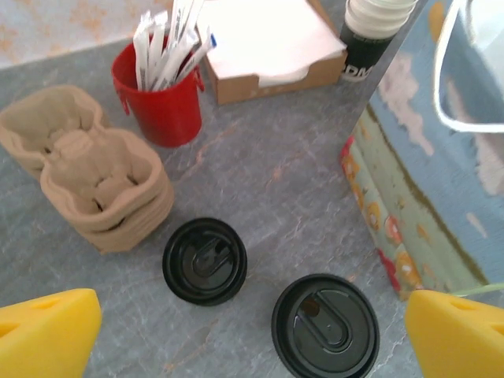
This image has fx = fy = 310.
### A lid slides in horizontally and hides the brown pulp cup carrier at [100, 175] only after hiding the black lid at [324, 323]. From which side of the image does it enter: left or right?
right

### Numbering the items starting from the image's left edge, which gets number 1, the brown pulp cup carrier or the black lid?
the brown pulp cup carrier

